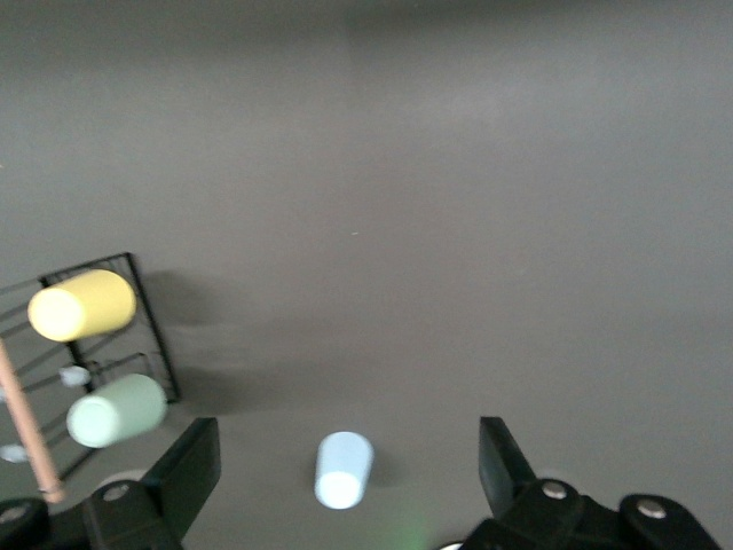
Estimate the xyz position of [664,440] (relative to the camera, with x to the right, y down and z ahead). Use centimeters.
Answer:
(42.9, 23.8, 63.8)

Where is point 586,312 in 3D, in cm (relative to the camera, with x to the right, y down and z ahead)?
(29.5, 4.8, 59.7)

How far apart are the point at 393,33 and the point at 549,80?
0.644 feet

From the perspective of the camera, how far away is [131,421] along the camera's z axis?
19.92 inches

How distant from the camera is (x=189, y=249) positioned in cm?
59.8

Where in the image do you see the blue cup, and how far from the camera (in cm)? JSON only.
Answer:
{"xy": [344, 470], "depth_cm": 57.2}

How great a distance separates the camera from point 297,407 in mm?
646

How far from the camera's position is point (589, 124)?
0.542 meters

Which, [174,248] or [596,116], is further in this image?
[174,248]

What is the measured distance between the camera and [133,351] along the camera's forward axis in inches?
25.03

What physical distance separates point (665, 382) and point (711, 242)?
0.201 metres

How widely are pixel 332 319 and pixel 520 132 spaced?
13.48 inches

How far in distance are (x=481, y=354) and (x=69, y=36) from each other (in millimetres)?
668

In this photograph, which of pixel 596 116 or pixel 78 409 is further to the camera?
pixel 596 116

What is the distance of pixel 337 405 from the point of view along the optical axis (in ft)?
2.108

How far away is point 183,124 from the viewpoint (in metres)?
0.560

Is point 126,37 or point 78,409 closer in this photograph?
point 78,409

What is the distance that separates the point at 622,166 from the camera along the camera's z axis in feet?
1.813
